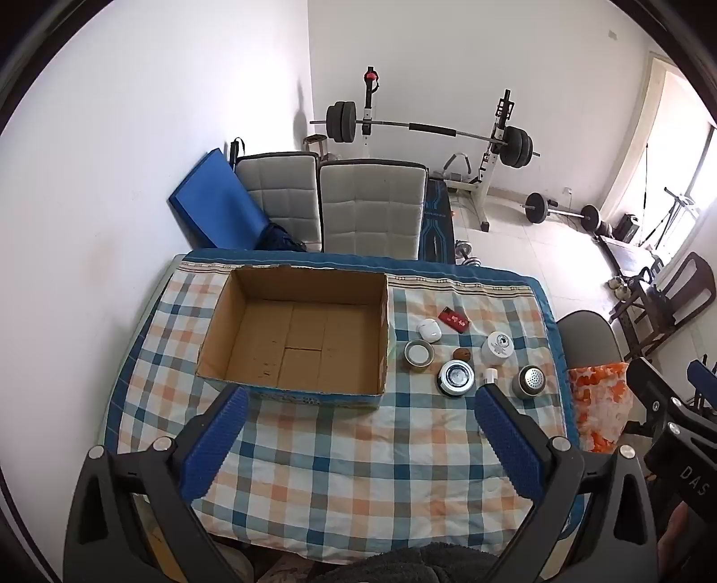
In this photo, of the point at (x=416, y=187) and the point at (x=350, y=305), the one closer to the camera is the point at (x=350, y=305).
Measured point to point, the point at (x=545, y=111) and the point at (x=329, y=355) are 97 in apart.
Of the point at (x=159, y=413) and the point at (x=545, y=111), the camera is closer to the point at (x=159, y=413).
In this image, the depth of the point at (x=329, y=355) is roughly 22 in.
